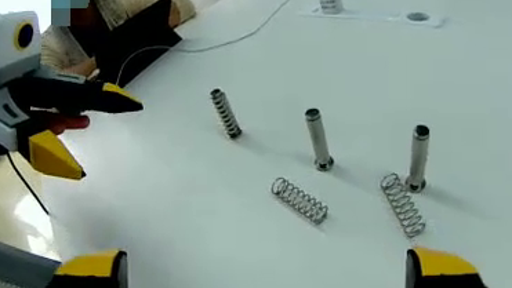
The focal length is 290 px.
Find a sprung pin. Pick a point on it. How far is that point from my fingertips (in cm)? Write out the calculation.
Where the fingertips would meet: at (276, 251), depth ≈ 12.5 cm
Sprung pin: at (224, 115), depth ≈ 29.5 cm
Forward = object depth - fingertip depth = 29.5 - 12.5 = 17.0 cm
Right of the fingertips ≈ -4.9 cm
Down from the fingertips ≈ -6.5 cm
Distance = sqrt(forward^2 + right^2 + down^2) = sqrt(17.0^2 + (-4.9)^2 + (-6.5)^2) = 18.8 cm
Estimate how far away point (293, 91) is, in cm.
34.9
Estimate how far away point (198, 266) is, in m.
0.199
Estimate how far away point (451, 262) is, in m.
0.084
